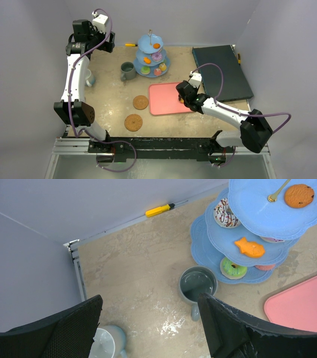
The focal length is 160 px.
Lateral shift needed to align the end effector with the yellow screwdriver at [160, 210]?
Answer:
Right by 0.8 cm
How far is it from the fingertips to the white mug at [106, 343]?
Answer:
About 38.6 cm
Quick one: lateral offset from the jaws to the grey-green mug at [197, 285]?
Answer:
Right by 10.8 cm
